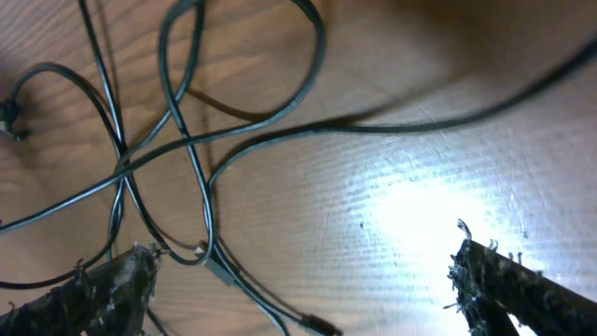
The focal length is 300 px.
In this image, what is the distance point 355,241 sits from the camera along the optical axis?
184mm

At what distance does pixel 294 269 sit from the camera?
0.697ft

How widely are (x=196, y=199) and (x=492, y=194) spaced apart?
0.188 metres

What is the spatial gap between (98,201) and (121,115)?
0.104m

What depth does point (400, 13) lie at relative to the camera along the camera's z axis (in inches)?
5.20

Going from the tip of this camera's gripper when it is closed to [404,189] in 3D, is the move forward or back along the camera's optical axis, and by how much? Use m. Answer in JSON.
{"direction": "forward", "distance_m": 0.065}

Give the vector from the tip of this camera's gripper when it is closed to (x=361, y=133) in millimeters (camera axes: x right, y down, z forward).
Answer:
(35, -52, 64)

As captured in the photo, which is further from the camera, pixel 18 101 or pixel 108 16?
pixel 18 101

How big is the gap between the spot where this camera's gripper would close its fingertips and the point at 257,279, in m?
0.149

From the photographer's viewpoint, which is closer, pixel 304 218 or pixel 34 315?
pixel 34 315

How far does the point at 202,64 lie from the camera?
0.596 feet

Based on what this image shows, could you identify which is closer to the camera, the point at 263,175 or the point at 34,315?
the point at 34,315

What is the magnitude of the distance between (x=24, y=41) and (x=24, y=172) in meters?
0.148

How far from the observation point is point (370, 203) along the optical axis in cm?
17.1

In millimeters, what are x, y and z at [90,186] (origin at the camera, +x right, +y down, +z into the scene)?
(-188, 18, 275)

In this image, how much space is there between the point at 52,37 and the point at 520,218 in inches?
12.75

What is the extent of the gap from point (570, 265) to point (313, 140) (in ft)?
0.451

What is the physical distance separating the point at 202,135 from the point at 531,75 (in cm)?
17.7

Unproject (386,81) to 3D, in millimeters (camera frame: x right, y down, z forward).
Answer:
(43, -41, 144)

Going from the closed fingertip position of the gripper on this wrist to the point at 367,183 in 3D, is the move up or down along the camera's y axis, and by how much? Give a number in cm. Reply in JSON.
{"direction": "up", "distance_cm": 2.6}

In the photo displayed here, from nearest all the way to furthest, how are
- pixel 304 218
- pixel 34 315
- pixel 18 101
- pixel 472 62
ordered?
pixel 34 315
pixel 472 62
pixel 304 218
pixel 18 101

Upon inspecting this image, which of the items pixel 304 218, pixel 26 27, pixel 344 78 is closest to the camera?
pixel 344 78

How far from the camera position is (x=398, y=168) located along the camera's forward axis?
15.7 cm

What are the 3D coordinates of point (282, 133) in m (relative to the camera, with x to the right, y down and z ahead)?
(-0.008, -0.019, 0.177)

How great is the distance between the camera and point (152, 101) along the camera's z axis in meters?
0.208

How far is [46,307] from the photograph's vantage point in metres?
0.063

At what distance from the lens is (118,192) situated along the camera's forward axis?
0.260m
